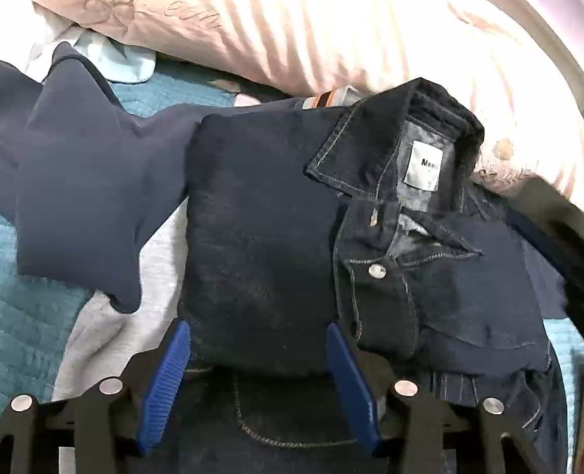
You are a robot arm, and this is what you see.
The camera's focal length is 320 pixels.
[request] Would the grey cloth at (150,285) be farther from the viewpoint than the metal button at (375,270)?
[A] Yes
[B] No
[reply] [B]
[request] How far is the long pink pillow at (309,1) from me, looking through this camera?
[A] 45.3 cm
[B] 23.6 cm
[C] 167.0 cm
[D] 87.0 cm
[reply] [B]
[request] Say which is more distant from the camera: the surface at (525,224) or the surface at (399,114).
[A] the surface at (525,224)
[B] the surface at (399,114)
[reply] [A]
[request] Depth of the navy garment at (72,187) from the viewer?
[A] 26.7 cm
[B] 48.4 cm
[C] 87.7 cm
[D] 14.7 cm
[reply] [D]
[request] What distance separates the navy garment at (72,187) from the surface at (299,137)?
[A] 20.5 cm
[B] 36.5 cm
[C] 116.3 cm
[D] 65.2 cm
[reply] [A]
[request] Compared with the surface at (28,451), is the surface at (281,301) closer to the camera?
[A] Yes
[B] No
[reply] [B]
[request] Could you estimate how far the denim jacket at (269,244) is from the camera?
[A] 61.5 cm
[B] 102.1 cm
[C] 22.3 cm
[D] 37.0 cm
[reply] [C]
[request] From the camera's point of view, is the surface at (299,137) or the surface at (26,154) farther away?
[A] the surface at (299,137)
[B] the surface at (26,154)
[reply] [A]
